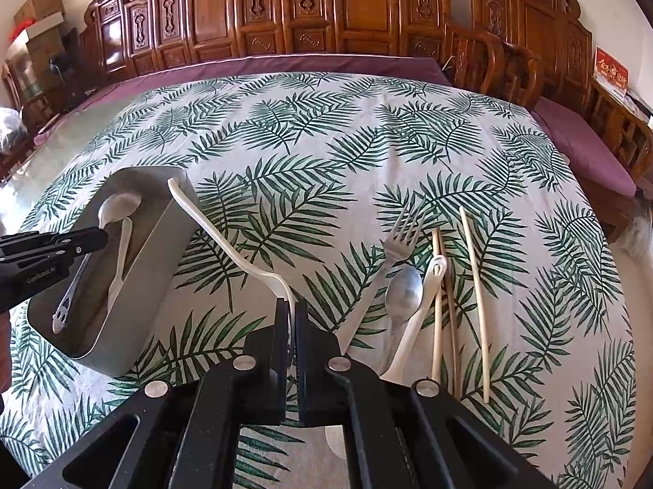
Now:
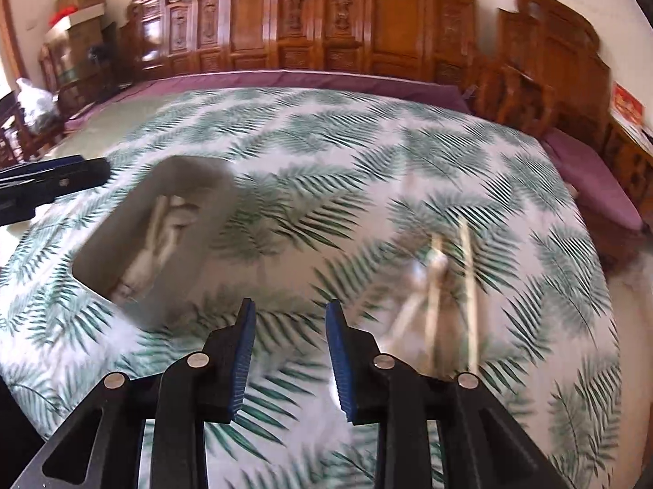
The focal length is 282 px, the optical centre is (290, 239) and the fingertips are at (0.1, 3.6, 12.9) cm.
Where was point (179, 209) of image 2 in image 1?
[134, 229]
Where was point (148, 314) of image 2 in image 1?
[112, 358]
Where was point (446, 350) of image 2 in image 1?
[455, 373]
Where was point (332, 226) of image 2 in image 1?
[309, 232]
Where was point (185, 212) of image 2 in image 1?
[140, 232]
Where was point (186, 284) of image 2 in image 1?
[148, 321]
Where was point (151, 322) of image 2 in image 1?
[116, 367]
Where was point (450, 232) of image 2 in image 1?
[447, 225]
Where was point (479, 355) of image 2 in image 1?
[491, 373]
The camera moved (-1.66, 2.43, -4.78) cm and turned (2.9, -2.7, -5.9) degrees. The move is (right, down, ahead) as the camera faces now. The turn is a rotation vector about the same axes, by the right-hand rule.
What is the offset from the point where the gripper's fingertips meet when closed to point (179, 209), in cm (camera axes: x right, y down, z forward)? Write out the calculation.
Same point in image 1: (134, 229)
Lens distortion: too large to triangulate
Estimated depth: about 34.2 cm
Right of the camera: about -14.3 cm
Down from the camera: about -3.8 cm
Offset = (right, down, depth) - fingertips = (-14.3, -3.8, 34.2) - (0.1, 3.6, 12.9) = (-14.4, -7.4, 21.3) cm
Between the fingers? no
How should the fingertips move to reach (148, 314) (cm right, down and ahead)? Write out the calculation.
Same point in image 1: (112, 358)
Lens distortion: too large to triangulate
Estimated depth: about 22.2 cm
Right of the camera: about -12.6 cm
Down from the camera: about 6.7 cm
Offset = (right, down, depth) - fingertips = (-12.6, 6.7, 22.2) - (0.1, 3.6, 12.9) = (-12.7, 3.1, 9.3) cm
Between the fingers? no
